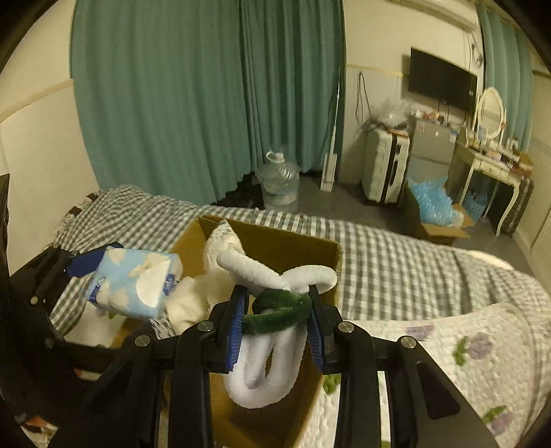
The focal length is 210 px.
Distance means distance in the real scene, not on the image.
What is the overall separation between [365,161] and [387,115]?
0.482 meters

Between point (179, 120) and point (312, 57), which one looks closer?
point (179, 120)

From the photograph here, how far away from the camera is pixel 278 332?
9.6 cm

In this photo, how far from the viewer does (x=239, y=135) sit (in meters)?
1.769

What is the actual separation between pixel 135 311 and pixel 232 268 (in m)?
0.074

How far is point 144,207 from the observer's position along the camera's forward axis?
49.1 cm

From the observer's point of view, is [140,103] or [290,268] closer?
[290,268]

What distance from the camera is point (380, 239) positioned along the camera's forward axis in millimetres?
346

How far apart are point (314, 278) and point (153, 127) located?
111.6cm

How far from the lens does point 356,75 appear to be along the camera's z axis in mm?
1329

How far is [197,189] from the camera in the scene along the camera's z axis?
1.350m

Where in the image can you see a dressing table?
(496, 165)

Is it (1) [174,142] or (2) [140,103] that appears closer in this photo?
(2) [140,103]

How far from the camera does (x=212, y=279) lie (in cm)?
12.6

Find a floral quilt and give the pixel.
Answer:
(482, 355)

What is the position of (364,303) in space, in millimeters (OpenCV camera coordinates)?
(126, 100, 268)

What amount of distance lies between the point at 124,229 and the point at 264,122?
178.9cm

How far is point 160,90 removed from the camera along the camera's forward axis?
2.624 feet

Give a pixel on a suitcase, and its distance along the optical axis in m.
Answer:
(386,172), 1.400 m

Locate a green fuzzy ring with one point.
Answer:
[272, 314]

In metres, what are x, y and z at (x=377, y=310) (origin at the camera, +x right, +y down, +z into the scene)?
(0.143, 0.109, 0.255)
